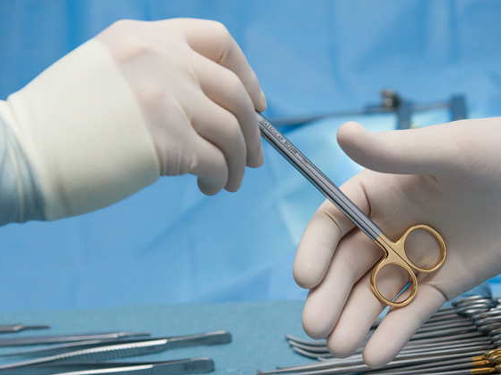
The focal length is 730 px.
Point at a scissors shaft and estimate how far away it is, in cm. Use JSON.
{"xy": [317, 179], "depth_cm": 45.2}
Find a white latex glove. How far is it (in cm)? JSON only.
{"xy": [134, 115], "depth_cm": 40.0}
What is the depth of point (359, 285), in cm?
48.8
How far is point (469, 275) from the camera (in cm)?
48.6
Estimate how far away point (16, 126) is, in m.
0.396
